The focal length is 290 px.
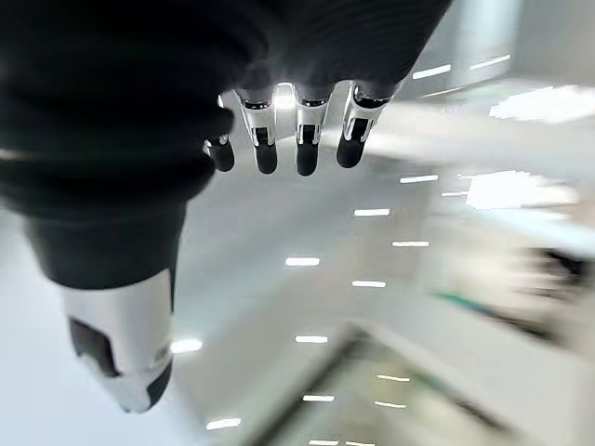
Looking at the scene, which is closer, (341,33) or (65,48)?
(65,48)

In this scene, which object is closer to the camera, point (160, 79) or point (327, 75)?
point (160, 79)

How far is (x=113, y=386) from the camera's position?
2.97 inches

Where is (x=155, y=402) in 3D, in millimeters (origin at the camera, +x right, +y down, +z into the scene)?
(-37, 48, 85)

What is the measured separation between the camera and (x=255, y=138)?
184mm

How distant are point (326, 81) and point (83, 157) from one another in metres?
0.072

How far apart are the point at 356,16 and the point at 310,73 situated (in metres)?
0.021

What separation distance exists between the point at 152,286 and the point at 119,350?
0.020 metres

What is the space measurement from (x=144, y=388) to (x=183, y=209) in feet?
0.166

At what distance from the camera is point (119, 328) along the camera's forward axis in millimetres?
67

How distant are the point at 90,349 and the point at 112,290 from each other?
0.070ft

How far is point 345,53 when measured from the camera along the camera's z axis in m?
0.074

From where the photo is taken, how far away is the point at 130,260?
2.27 inches

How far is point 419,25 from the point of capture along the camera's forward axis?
0.072 metres

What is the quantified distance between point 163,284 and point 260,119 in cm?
12.4

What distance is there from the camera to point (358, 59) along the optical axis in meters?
0.077

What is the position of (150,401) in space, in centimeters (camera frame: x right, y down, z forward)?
(-3.7, 4.6, 8.2)

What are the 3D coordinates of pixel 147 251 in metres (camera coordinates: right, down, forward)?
(-0.027, 0.003, 0.059)

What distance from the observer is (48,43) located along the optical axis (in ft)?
0.125

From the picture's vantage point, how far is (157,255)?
61 millimetres

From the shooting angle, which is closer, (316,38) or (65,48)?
(65,48)
